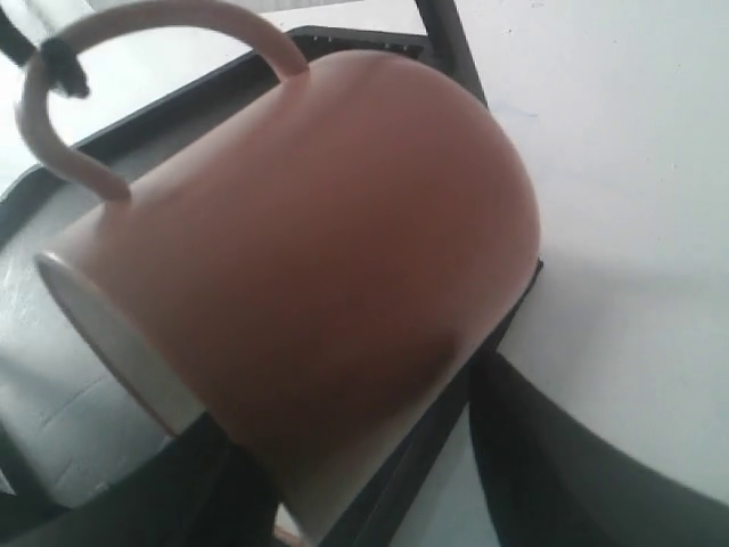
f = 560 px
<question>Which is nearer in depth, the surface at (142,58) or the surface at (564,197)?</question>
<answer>the surface at (564,197)</answer>
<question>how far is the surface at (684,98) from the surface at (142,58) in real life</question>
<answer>62.0cm</answer>
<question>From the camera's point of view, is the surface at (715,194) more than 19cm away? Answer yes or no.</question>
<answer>yes</answer>
